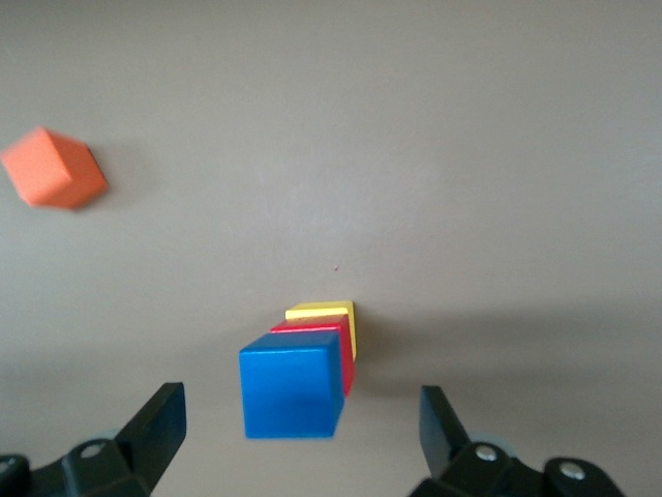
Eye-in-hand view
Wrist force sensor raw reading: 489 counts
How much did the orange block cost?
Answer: Can't tell from the photo.
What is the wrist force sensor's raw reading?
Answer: 489 counts
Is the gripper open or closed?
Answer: It is open.
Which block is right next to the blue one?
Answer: The red block is right next to the blue block.
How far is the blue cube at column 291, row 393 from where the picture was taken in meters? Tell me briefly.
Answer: Roughly 0.208 m.
